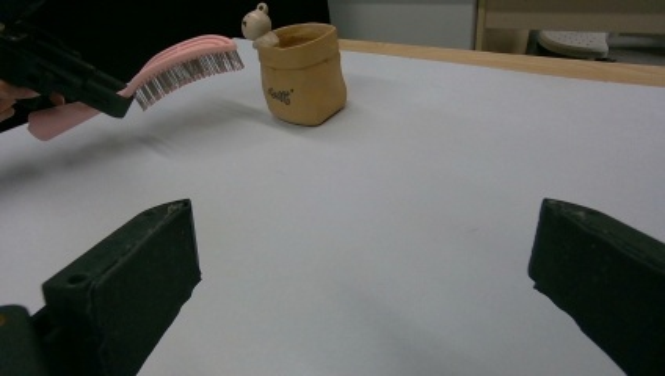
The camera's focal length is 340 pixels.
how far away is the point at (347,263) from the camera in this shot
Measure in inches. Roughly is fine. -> 8in
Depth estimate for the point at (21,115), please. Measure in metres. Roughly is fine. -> 1.01m
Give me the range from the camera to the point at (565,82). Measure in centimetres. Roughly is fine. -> 31cm
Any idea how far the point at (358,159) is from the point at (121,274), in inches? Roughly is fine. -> 9in
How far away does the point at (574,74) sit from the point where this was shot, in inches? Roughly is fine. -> 14in
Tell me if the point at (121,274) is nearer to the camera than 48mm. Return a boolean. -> False
